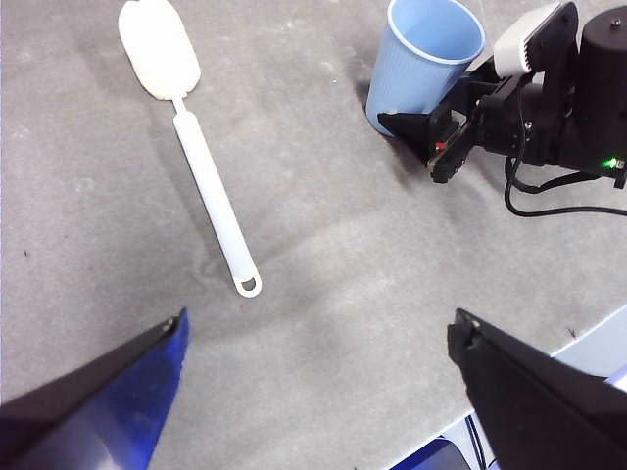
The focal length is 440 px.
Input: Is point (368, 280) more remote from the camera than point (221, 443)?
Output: Yes.
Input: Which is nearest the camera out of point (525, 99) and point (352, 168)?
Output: Point (525, 99) is closer to the camera.
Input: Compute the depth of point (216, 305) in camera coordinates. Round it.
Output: Roughly 33 cm.
